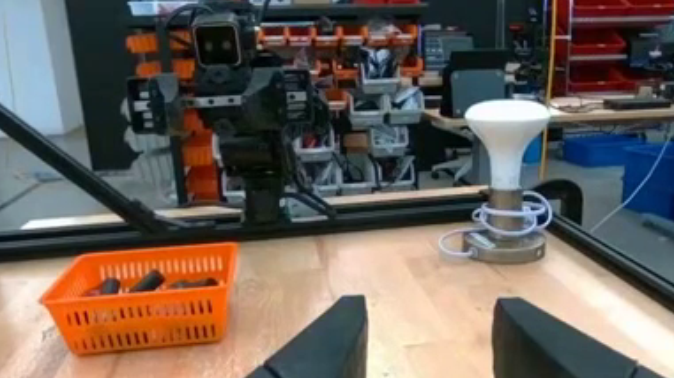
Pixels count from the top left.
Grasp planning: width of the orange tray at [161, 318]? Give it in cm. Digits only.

14.2

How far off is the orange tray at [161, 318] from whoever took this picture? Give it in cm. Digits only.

47.4

